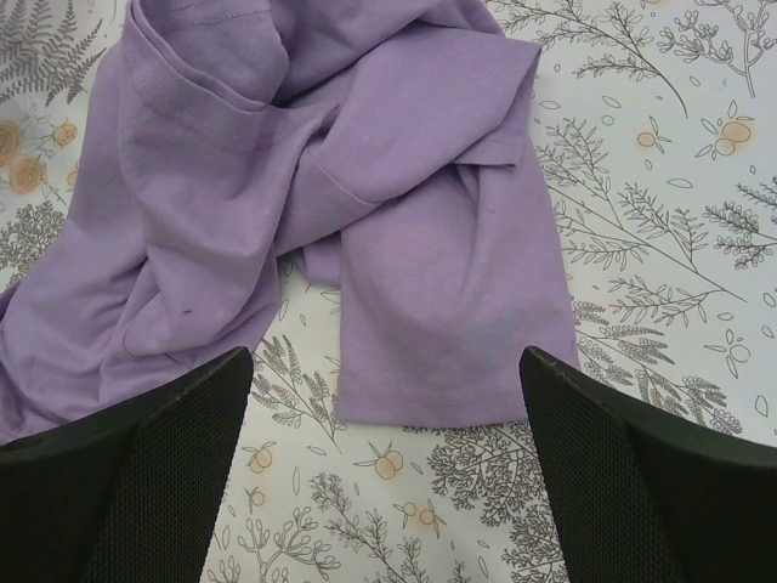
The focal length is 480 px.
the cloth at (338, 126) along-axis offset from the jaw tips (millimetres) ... 115
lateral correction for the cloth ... left
